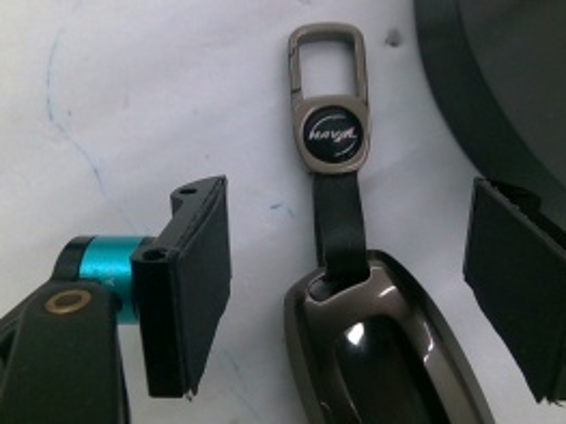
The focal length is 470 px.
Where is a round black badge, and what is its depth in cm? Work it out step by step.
Position in the image: (332, 130)
Edges: (304, 135), (362, 135)
Span in the image = 362 - 304 = 58 px
True span ≈ 1.5 cm
Depth = focal length × true span / span in the image = 470 × 1.5 / 58 = 12.2 cm
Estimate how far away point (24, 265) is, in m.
0.12
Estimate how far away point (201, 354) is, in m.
0.08
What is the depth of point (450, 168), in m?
0.13
